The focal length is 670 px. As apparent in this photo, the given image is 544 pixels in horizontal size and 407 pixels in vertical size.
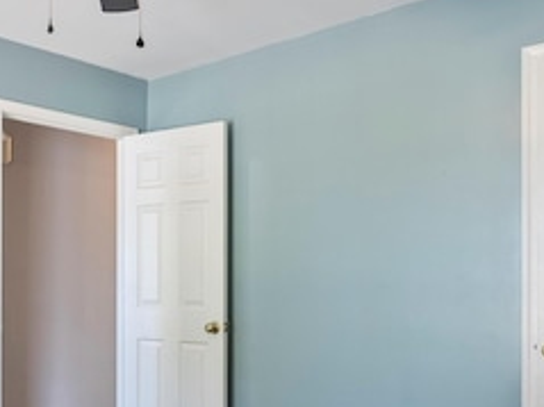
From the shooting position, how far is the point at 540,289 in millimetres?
2480

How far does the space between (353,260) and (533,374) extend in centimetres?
101

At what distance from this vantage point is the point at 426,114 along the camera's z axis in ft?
9.69

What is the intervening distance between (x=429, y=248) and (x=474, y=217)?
25cm

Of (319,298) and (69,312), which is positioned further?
(69,312)

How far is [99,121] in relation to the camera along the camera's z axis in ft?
13.3

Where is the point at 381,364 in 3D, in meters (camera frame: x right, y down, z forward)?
(0.51, 0.75, 2.98)

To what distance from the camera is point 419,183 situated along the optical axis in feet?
9.65

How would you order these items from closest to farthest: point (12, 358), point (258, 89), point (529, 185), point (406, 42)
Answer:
point (529, 185), point (406, 42), point (258, 89), point (12, 358)

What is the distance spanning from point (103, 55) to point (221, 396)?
1992mm

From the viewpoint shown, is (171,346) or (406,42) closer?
(406,42)

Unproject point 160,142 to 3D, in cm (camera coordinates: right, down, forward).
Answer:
(-63, -34, 398)

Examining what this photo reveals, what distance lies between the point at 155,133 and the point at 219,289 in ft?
3.40

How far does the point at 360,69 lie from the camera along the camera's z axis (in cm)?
323

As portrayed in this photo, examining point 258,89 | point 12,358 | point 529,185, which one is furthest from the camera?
point 12,358

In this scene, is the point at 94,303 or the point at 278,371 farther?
the point at 94,303

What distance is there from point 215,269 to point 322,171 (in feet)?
2.71

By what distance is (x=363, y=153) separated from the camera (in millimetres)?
3176

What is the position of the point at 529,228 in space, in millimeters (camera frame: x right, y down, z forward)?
(1005, 102, 2538)

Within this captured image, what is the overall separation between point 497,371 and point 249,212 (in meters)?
1.60

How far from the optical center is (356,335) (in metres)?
3.09

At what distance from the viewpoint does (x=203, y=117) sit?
396 cm

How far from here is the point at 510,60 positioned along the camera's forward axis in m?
2.71
